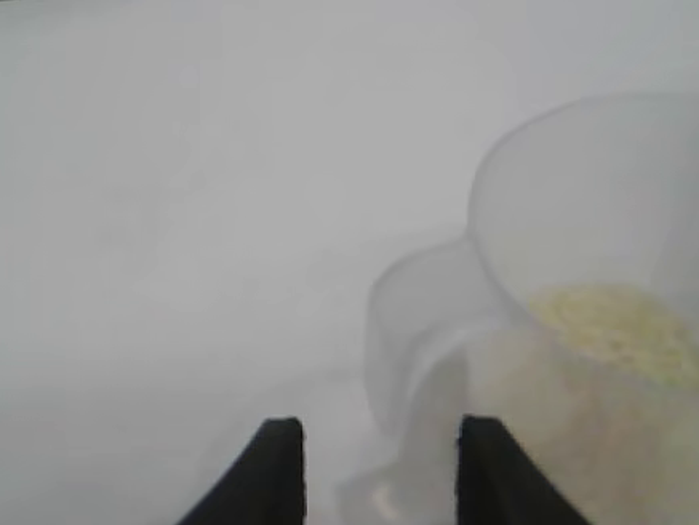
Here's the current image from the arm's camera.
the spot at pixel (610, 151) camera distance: 269 mm
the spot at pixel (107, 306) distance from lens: 227 mm
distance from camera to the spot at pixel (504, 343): 213 mm
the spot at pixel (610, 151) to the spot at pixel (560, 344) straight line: 87 mm
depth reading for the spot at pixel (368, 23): 332 mm
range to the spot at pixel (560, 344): 212 mm
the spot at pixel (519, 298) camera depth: 224 mm
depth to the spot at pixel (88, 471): 190 mm
